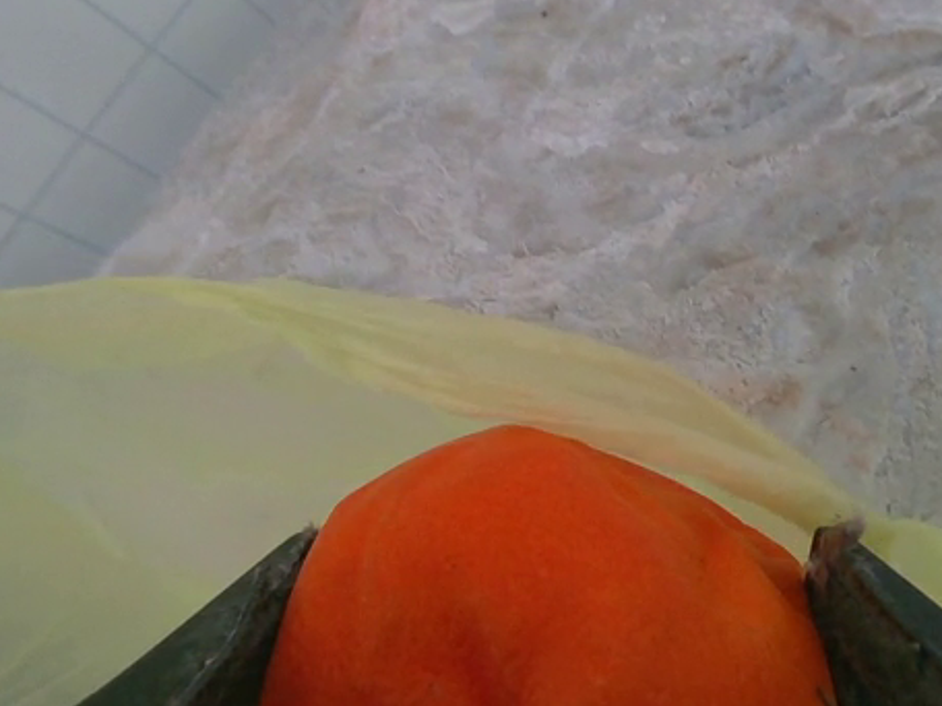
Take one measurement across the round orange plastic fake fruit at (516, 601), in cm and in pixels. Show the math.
Actual size ~ 5.6 cm
Edges: (288, 601), (806, 601)
Size in the image = 806 - 288 = 518 px
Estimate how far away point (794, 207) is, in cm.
31.5
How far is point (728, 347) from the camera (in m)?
0.306
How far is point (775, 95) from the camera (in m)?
0.338
